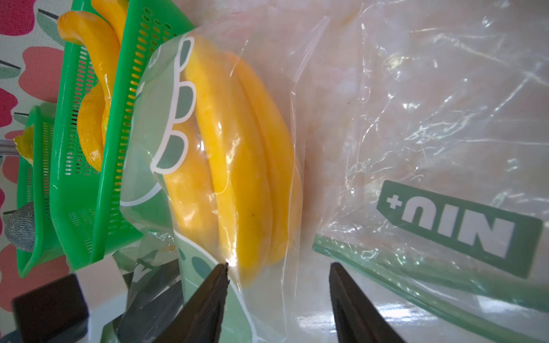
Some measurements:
The banana at column 237, row 166 sits 0.109 m from the camera.
Of the surface at column 336, row 13 and the surface at column 194, row 121, the camera is farther from the surface at column 336, row 13.
The distance of the banana at column 237, row 166 from the basket at column 116, row 124 is about 0.174 m.
Comparing how far the surface at column 363, row 303 and the basket at column 116, row 124 are from the camera, the farther is the basket at column 116, row 124.
The surface at column 73, row 198 sits deeper in the scene than the surface at column 365, row 207, by 0.195 m.
Measured in 3D, the distance from the surface at column 100, row 199 to the surface at column 363, row 303 is 0.263 m.
The surface at column 338, row 209 sits 0.167 m from the camera.
Looking through the camera, the surface at column 100, row 199 is about 0.209 m away.
